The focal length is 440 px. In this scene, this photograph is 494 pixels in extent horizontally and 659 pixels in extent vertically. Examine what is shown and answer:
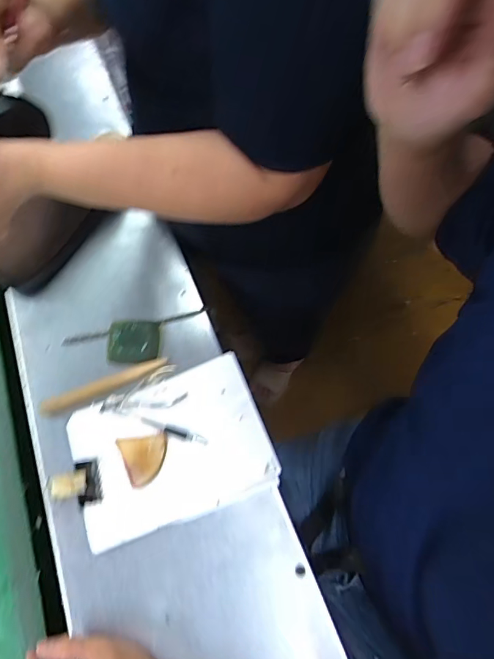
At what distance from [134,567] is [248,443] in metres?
0.172

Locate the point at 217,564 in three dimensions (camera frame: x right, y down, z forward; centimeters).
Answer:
(-3.1, 24.4, 45.9)

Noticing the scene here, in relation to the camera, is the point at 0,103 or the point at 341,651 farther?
the point at 341,651

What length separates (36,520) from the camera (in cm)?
51.1

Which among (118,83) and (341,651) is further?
(118,83)

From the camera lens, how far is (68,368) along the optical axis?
560mm

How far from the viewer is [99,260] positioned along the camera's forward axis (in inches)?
24.65

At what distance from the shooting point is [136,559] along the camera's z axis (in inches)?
18.23

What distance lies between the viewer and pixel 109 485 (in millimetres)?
491

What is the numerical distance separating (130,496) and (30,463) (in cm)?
14.2

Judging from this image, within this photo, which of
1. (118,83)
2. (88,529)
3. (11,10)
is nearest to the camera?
(11,10)

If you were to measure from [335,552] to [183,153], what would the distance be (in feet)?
1.486

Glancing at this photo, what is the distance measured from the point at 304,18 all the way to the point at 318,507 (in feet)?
1.734

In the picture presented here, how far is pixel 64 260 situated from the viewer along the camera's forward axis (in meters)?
0.630

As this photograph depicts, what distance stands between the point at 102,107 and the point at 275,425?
2.750 ft

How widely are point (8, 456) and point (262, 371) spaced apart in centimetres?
76.6

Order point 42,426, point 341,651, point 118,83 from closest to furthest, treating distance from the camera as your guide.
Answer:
point 341,651
point 42,426
point 118,83

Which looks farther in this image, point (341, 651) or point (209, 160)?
point (341, 651)

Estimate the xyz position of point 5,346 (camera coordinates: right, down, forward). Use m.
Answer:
(-0.319, 0.023, 0.586)

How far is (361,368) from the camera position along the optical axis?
1.242 metres

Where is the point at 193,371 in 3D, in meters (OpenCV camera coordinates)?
(-0.065, 0.052, 0.539)

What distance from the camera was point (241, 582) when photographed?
0.451 meters

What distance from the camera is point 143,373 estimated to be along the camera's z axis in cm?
54.8
